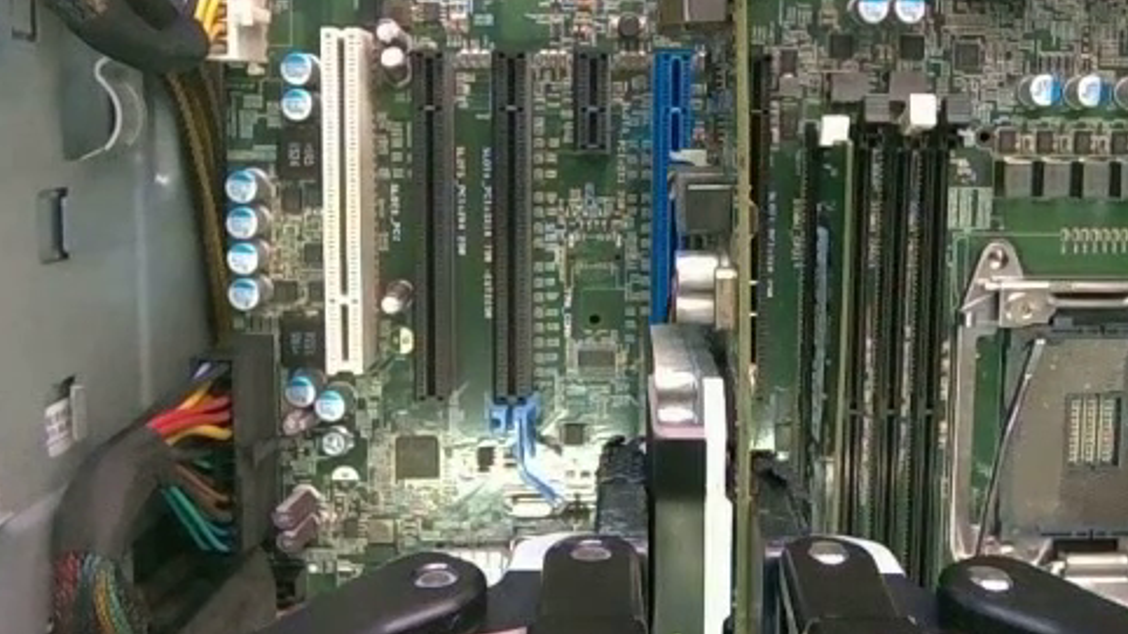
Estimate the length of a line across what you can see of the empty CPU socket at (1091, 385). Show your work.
Physical size ~ 7.3 cm
Edge pixels: (1088, 542), (1094, 280)
Apparent size = sqrt((1094 - 1088)**2 + (542 - 280)**2) = 262 px
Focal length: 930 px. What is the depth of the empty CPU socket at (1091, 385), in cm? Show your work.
Distance from the camera = focal length * physical size / apparent size = 930 * 7.3 / 262 = 25.9 cm
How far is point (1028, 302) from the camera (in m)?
0.241
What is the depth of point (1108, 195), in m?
0.240
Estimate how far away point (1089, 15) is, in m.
0.242
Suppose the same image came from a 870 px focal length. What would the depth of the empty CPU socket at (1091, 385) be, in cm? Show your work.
Distance from the camera = focal length * physical size / apparent size = 870 * 7.3 / 262 = 24.2 cm
